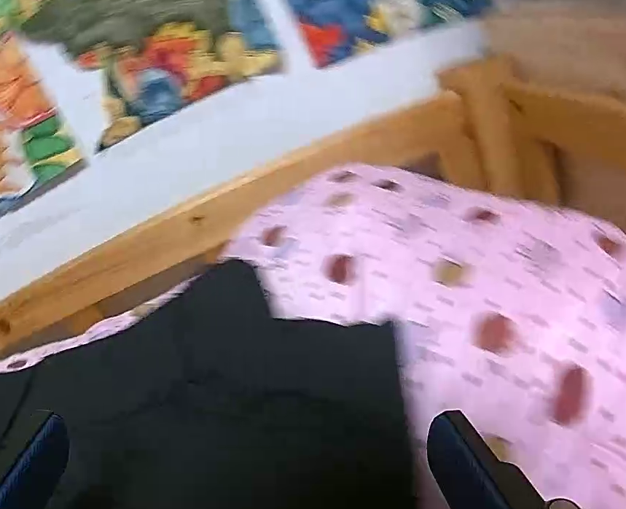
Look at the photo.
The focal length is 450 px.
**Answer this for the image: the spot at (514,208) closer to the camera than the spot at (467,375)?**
No

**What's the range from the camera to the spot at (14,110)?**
Approx. 41.1 cm

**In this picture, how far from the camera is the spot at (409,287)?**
Approx. 20.0 cm

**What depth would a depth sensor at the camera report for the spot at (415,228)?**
Approx. 23.6 cm

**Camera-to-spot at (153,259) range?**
Approx. 45.1 cm

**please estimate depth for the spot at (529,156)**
Approx. 43.3 cm

